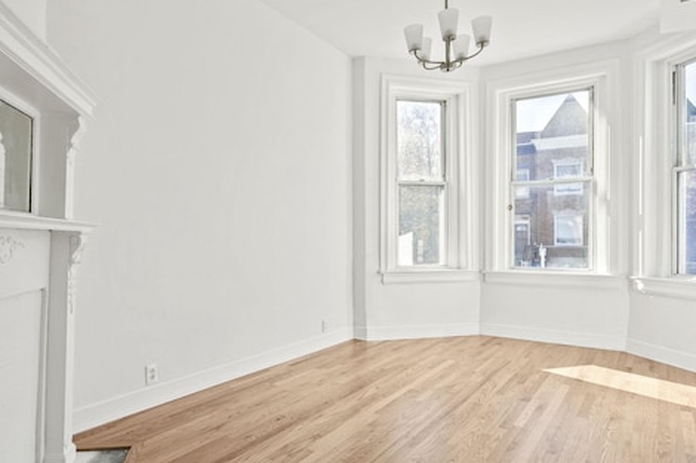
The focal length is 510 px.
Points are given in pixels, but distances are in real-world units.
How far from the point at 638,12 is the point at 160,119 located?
3.85 m

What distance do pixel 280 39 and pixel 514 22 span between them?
6.56 feet

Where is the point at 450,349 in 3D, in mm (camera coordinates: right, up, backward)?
(927, -1079, -4781)

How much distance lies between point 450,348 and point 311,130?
2384 millimetres

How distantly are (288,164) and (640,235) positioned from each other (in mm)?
3136

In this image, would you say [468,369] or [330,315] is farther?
[330,315]

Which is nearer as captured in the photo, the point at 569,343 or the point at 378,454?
the point at 378,454

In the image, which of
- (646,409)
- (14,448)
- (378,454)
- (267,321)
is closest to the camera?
(14,448)

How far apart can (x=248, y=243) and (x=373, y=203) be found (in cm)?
179

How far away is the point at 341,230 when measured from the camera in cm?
511

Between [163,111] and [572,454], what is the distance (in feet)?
9.64

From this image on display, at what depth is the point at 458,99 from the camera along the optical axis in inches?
220

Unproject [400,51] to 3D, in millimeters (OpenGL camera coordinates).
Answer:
(509, 1786, -5086)

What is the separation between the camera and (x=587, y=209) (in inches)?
203

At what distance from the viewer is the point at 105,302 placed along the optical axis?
2.79 metres

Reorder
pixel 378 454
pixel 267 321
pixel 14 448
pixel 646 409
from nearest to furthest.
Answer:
pixel 14 448
pixel 378 454
pixel 646 409
pixel 267 321

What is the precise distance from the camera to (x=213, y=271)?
3537 millimetres

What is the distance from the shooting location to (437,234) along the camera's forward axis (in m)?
5.61

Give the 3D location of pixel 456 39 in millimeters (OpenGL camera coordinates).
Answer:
(677, 1212, -3264)

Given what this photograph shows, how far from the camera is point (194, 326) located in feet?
11.1

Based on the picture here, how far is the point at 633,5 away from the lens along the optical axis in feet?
13.6

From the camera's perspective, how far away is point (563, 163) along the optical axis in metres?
5.27

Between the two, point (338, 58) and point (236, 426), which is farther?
point (338, 58)
